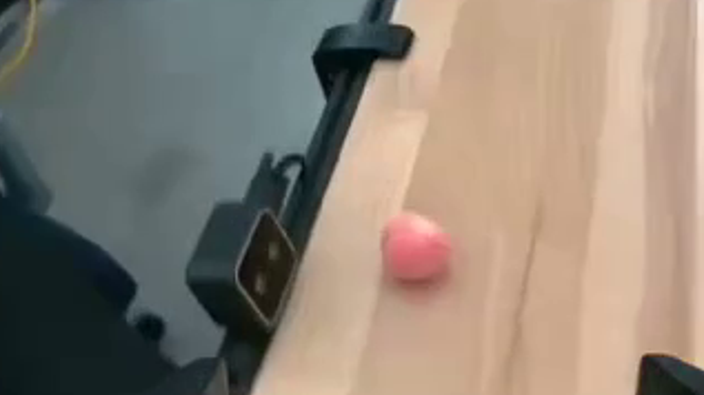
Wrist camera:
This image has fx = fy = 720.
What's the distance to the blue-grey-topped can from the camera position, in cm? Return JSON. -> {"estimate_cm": null}
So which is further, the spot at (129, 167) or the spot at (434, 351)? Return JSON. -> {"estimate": "spot at (129, 167)"}
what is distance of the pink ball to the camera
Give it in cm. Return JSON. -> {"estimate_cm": 32.6}
